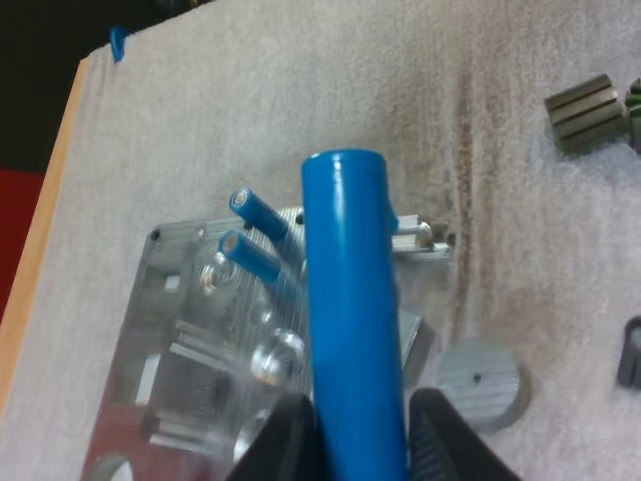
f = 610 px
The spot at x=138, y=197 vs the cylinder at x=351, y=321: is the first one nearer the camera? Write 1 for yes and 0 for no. 0
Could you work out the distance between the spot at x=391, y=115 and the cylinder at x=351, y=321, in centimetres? 42.7 cm.
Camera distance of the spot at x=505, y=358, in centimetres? 35.5 cm.
